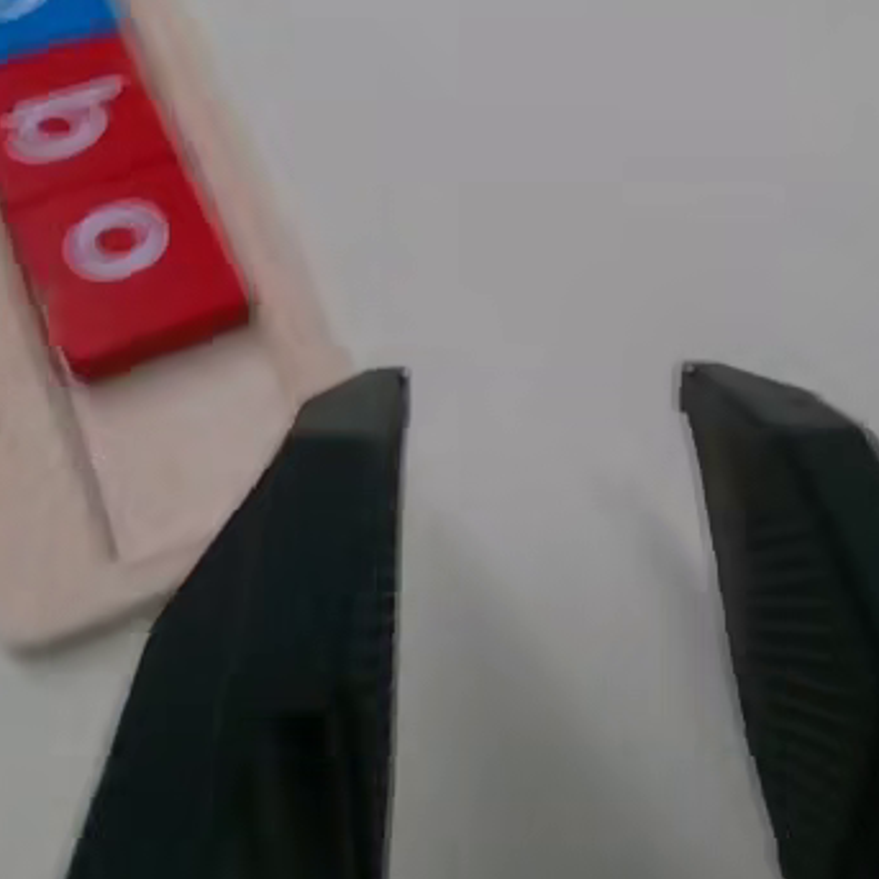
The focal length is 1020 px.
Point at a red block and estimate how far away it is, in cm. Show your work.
Location: (126, 260)
Endpoints: (38, 302), (216, 235)
Size in the image = √((216 − 38)² + (302 − 235)²) = 190 px
Actual size ≈ 3.1 cm
Depth = focal length × actual size / size in the image = 1020 × 3.1 / 190 = 16.6 cm
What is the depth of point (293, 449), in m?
0.077
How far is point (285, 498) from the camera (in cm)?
7.2
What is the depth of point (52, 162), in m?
0.178
